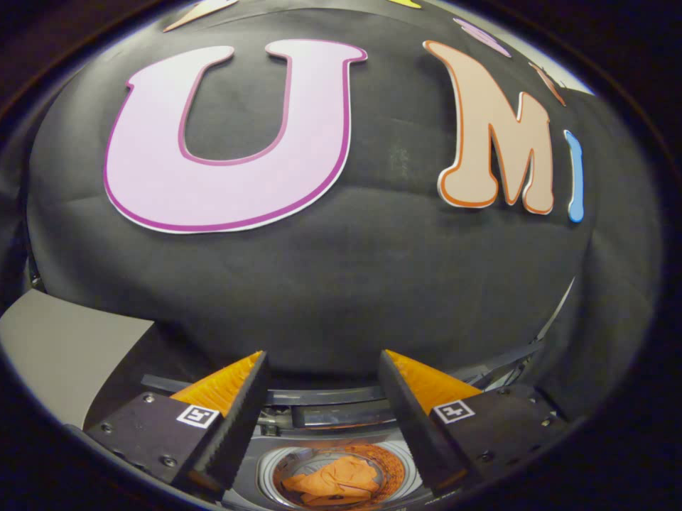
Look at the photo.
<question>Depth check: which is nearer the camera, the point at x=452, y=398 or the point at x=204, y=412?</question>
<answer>the point at x=204, y=412</answer>
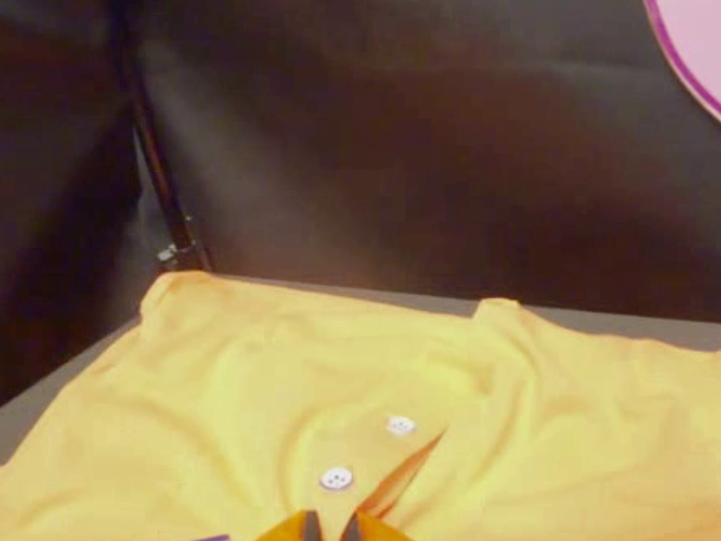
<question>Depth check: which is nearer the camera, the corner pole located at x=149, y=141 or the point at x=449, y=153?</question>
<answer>the point at x=449, y=153</answer>
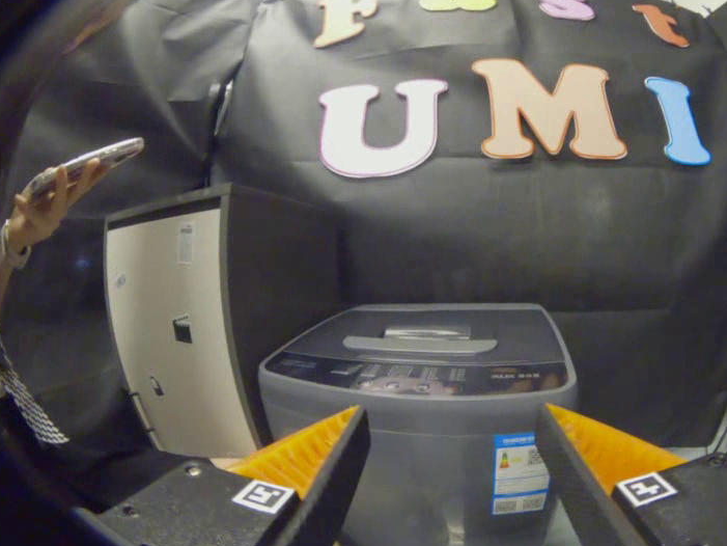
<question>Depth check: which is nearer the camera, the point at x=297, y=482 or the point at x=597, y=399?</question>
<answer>the point at x=297, y=482</answer>
